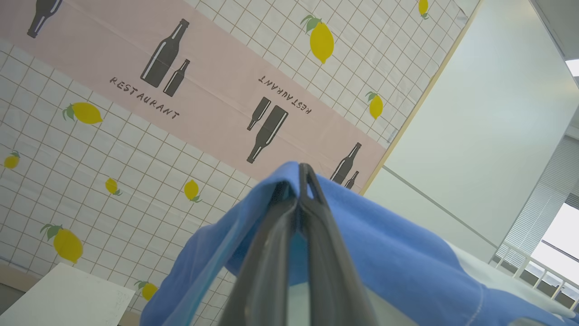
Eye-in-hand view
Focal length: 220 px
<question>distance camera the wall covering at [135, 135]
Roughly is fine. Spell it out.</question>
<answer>Five hundred sixty-three millimetres.</answer>
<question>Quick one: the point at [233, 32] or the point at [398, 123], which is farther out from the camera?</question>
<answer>The point at [398, 123].</answer>
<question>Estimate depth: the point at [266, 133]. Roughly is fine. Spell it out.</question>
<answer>Six hundred twenty-four millimetres.</answer>
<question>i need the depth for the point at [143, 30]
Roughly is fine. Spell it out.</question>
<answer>Five hundred six millimetres.</answer>
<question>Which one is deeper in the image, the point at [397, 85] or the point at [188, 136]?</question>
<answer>The point at [397, 85].</answer>
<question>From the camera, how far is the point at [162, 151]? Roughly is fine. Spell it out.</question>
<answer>Five hundred eighty-four millimetres.</answer>
